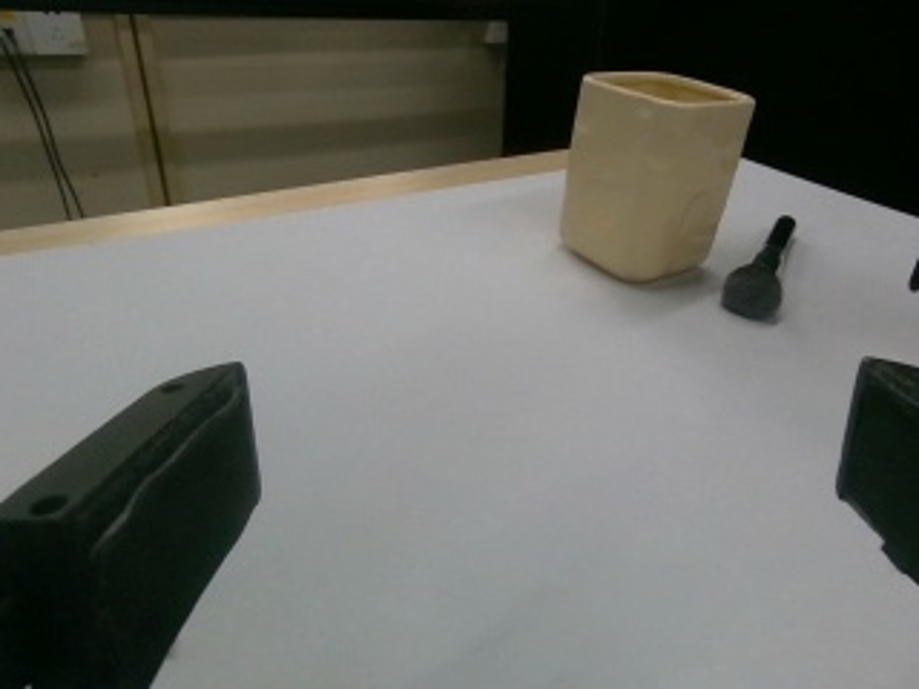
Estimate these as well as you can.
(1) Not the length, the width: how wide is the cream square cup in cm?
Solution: ~9.6 centimeters
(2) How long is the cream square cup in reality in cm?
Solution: ~13.4 centimeters
